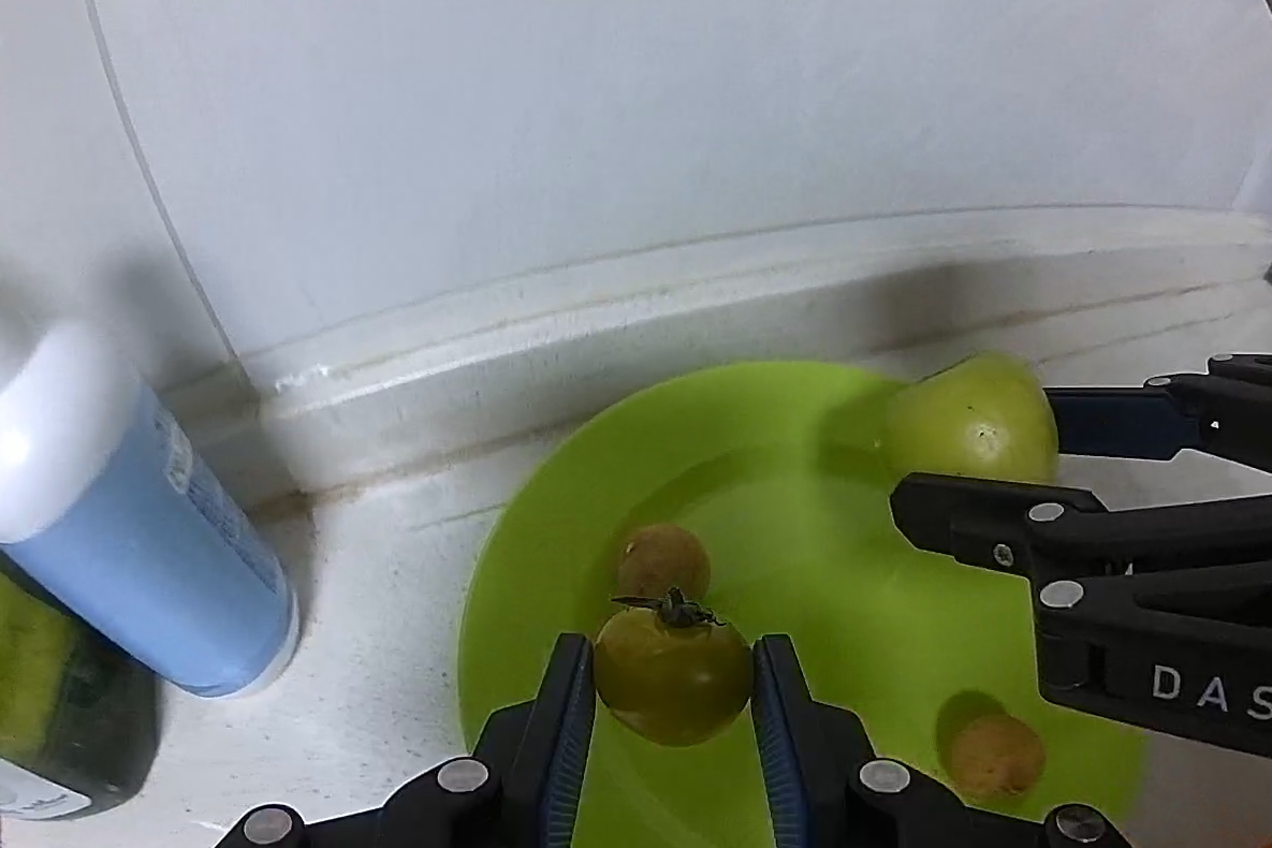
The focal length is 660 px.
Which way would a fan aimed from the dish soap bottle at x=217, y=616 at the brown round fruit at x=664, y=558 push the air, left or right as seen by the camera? Right
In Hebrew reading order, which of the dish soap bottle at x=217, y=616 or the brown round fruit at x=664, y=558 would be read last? The dish soap bottle
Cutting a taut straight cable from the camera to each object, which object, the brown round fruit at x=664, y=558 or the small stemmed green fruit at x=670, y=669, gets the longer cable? The brown round fruit
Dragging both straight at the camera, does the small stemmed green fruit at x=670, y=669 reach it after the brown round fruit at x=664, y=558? No
